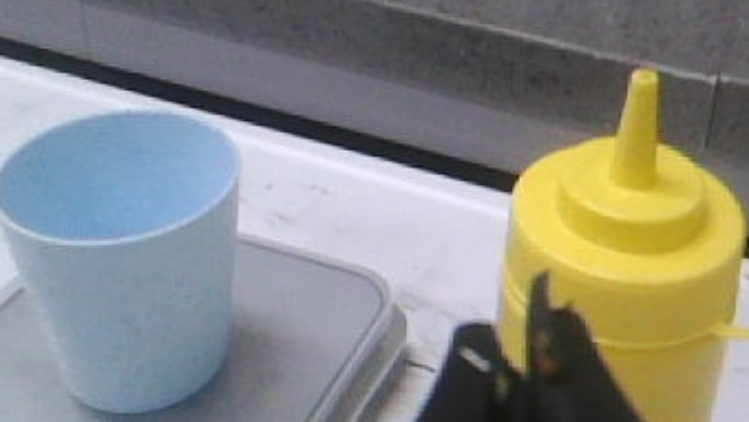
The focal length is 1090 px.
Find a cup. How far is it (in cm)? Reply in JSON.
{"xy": [118, 202], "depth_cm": 38.0}
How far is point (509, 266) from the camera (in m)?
0.288
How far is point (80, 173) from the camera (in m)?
0.373
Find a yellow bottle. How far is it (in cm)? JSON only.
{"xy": [633, 230], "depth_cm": 26.3}
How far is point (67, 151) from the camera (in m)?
0.371
